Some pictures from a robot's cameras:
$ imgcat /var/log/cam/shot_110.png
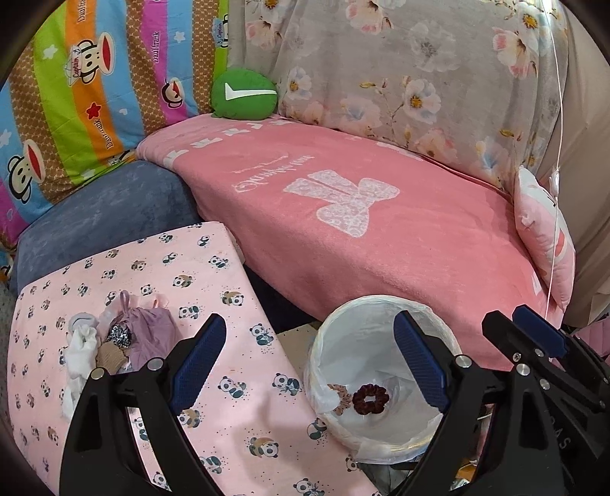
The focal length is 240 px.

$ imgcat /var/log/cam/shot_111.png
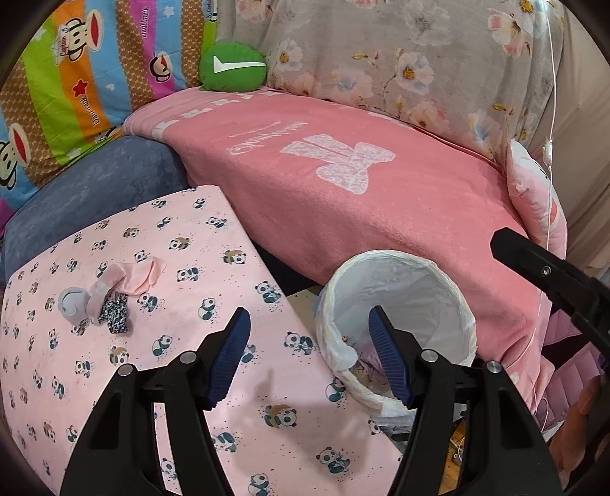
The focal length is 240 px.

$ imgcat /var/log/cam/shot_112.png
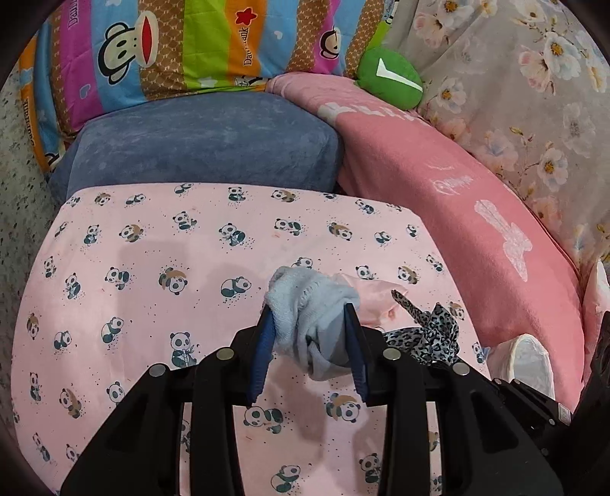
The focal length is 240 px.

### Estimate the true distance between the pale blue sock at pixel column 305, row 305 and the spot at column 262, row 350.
0.032 m

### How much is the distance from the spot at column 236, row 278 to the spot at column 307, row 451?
0.190 m

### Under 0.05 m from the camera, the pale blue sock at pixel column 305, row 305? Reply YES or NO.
NO

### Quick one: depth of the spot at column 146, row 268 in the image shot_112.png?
0.217 m

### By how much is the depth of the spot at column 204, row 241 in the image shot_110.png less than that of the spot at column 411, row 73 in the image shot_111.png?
0.198 m

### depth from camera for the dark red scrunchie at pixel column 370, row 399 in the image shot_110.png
0.435 m

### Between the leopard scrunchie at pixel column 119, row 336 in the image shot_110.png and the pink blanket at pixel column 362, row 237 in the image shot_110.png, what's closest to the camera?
the leopard scrunchie

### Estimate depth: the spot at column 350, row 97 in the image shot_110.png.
0.831 m

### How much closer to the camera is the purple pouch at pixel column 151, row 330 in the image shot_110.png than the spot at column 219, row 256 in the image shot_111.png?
0.090 m

